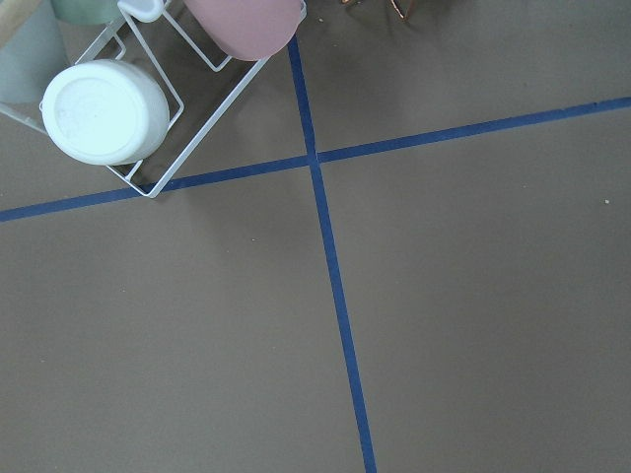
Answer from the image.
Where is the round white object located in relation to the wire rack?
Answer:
The round white object is resting on the white wire rack.
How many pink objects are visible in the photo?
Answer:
One pink object
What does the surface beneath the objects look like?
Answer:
A plain grey surface with crossing blue lines
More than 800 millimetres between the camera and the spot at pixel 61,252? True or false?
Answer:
false
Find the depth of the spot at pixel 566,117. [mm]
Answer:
423 millimetres
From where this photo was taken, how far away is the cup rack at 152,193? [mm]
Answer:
421 millimetres
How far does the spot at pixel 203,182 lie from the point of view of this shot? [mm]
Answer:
425 millimetres
